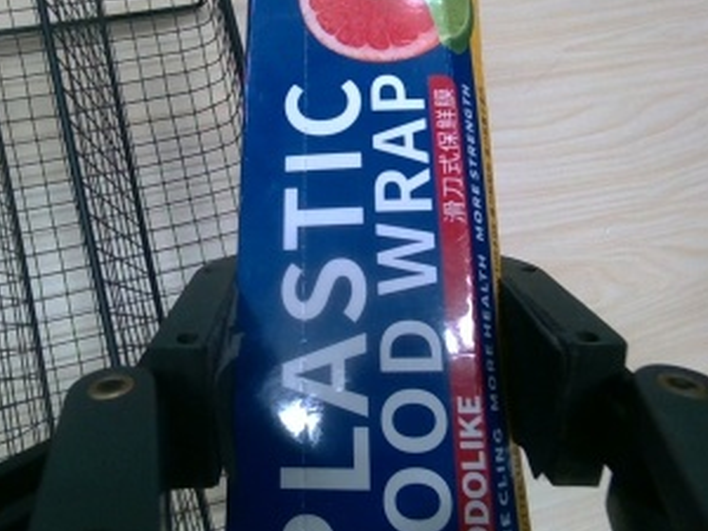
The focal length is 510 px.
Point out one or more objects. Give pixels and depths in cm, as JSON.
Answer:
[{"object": "box", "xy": [364, 286], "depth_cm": 8.4}]

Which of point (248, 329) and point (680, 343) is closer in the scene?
point (248, 329)

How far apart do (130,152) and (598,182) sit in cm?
33.3

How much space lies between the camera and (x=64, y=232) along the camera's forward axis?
30.7 cm

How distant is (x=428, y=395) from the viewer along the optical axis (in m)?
0.079

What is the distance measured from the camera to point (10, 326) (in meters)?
0.293

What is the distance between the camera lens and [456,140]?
3.57 inches

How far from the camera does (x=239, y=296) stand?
0.085 meters

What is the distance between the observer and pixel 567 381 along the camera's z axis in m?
0.072

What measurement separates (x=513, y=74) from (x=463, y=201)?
1.132 ft

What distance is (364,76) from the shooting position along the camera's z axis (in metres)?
0.094

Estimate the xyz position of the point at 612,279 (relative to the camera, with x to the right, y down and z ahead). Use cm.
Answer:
(18.6, 1.0, 38.4)

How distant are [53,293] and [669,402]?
323 mm

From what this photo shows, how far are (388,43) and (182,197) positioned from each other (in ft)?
0.849

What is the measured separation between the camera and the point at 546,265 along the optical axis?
1.227ft

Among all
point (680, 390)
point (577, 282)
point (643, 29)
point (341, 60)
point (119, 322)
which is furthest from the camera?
point (643, 29)

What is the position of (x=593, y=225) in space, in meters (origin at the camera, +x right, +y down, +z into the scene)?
(0.174, -0.029, 0.387)

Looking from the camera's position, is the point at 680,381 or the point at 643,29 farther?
the point at 643,29
